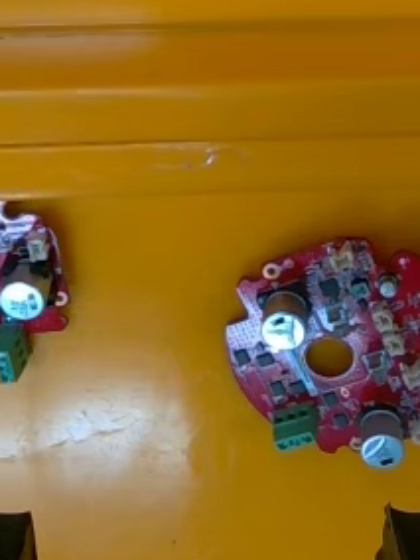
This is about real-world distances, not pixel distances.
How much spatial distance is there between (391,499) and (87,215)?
0.576 feet

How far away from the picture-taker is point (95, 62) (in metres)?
0.213

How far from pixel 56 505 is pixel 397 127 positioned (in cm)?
22.3

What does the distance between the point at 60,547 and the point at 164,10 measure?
0.757 ft

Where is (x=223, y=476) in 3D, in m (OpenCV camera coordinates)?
(0.006, 0.079, 0.331)

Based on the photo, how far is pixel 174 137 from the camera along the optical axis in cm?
19.8

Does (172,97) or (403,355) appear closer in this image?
(172,97)

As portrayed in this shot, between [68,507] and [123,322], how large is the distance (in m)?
0.092

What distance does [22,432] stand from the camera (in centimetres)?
32.0

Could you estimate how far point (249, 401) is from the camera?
31.0 cm

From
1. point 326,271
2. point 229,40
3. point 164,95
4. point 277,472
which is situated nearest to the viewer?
point 164,95

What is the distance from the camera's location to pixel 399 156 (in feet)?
0.658

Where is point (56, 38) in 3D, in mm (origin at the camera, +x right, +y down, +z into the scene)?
(-49, -77, 240)

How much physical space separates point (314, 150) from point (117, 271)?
0.110 meters

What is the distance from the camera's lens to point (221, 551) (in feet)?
1.147

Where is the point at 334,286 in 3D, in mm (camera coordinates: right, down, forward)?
(44, 2, 278)

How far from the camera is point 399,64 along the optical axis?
20.4 centimetres

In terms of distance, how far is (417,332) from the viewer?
11.19 inches

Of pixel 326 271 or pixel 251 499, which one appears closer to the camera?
pixel 326 271

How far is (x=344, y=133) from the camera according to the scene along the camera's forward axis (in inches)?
7.78

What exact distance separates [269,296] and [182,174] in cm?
9.1

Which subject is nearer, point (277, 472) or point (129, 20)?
point (129, 20)

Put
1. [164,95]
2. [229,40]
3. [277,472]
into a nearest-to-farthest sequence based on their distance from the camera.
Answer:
1. [164,95]
2. [229,40]
3. [277,472]
